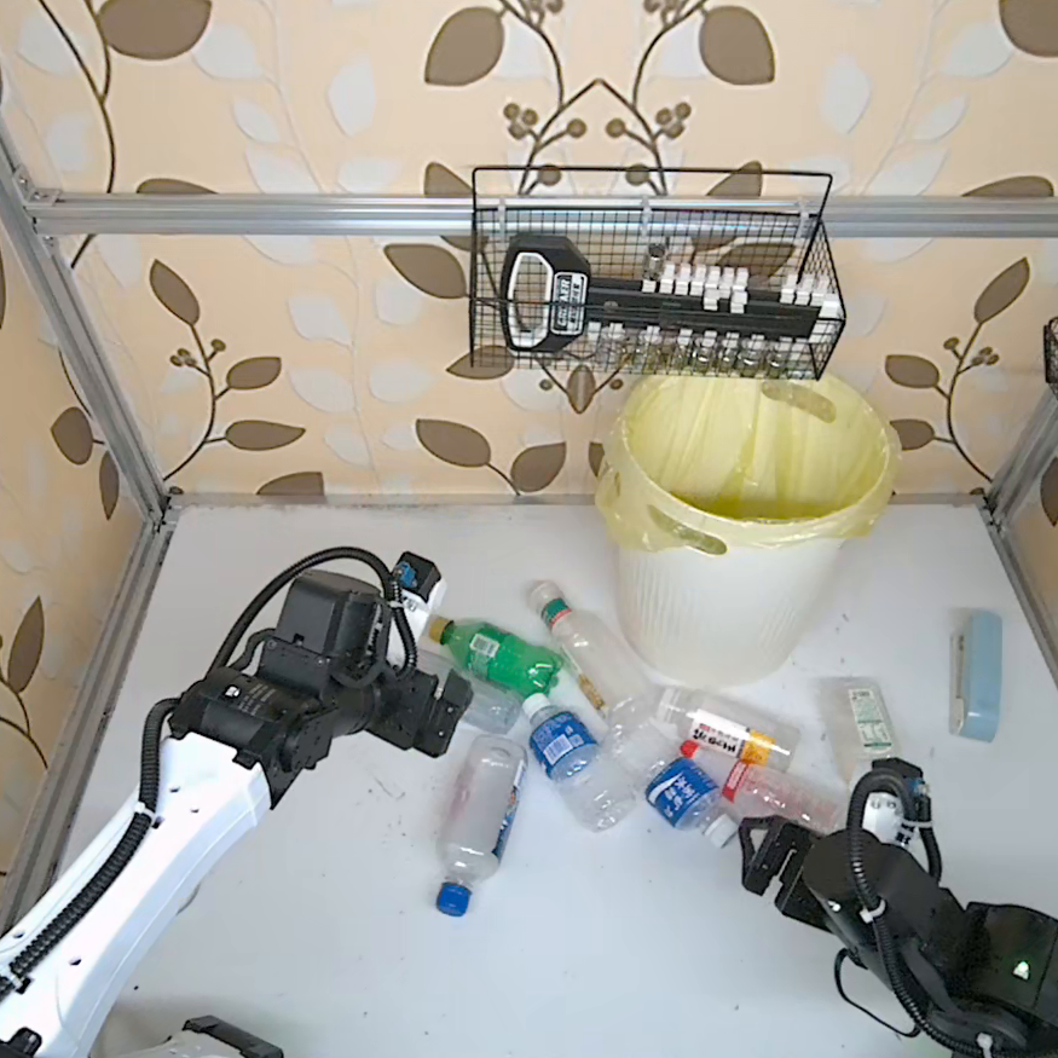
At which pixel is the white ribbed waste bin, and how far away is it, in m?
(724, 619), 0.929 m
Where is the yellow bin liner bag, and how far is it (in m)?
(713, 464), 1.060 m
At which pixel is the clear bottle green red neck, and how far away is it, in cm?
(591, 655), 102.6 cm
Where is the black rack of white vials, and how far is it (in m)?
(743, 318), 0.831 m
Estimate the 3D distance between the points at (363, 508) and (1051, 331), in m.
0.83
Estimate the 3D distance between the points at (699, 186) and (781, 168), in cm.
8.4
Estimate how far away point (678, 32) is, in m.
0.81
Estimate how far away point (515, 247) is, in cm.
80.9
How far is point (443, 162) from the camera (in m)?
0.91
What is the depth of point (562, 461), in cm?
121.4
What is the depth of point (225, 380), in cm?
111.4
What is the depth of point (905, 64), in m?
0.83
